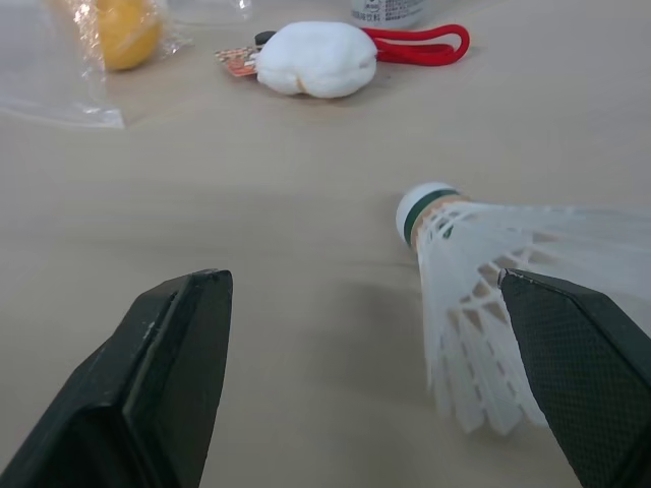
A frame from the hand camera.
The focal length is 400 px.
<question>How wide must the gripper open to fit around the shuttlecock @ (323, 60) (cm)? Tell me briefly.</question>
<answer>The estimated width of the shuttlecock @ (323, 60) is 4.3 cm.</answer>
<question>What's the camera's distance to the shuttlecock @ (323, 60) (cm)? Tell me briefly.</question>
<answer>Along the camera's viewing axis, the shuttlecock @ (323, 60) is 22.7 cm out.</answer>
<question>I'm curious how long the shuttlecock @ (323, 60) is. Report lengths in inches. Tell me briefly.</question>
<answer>A ruler laid along the shuttlecock @ (323, 60) would read about 2.8 in.</answer>
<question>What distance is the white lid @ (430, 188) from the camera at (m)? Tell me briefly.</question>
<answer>The white lid @ (430, 188) lies at roughly 0.157 m from the camera.</answer>
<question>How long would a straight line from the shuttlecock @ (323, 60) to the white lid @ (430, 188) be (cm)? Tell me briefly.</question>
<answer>The distance separating the shuttlecock @ (323, 60) and the white lid @ (430, 188) is roughly 11.7 cm.</answer>
